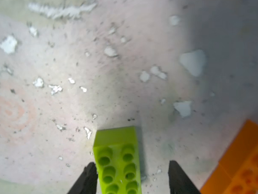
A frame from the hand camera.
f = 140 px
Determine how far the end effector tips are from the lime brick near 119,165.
~0.8 cm
